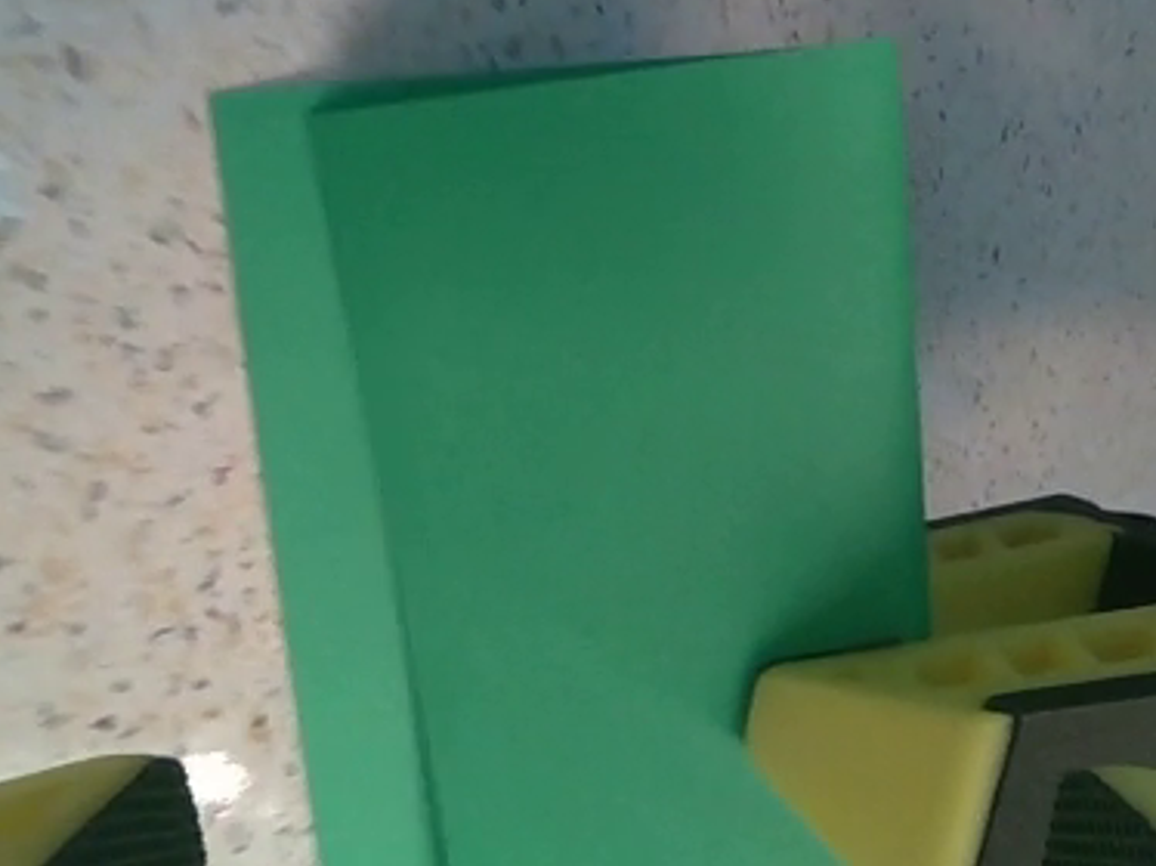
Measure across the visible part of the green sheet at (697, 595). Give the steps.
True size ≈ 9.3 cm
Opposite edges: (288, 625), (926, 579)
Apparent size = √((926 - 288)² + (625 - 579)²) = 640 px
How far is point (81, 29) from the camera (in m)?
0.139
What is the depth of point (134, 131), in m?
0.145
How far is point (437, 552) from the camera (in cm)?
15.6
